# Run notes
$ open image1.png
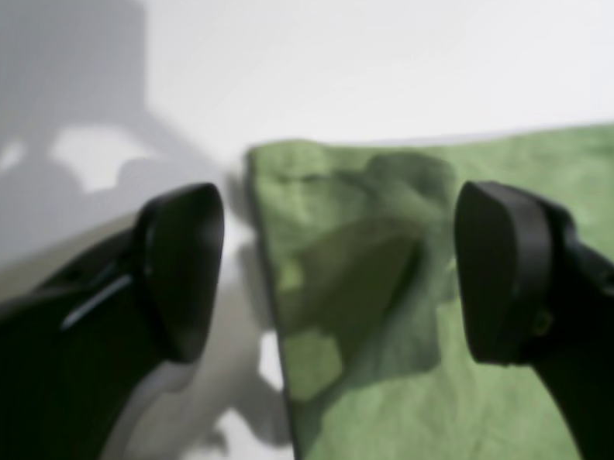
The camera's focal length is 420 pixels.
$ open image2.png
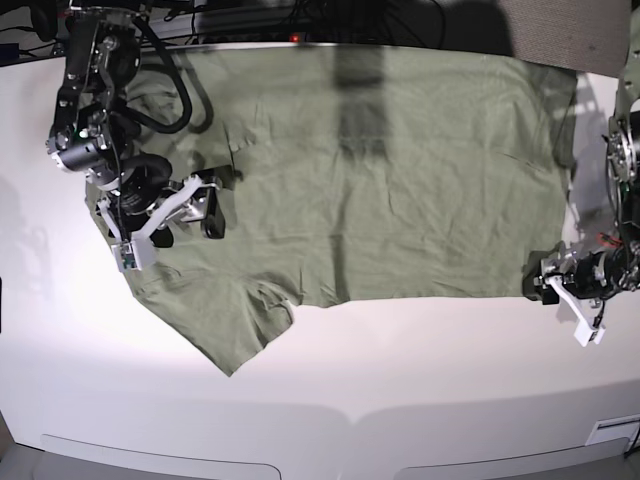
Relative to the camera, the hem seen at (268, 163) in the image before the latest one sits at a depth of 126 millimetres.
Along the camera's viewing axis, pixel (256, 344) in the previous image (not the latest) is 132 millimetres out.
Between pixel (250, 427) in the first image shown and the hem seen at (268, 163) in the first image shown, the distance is 83 millimetres.
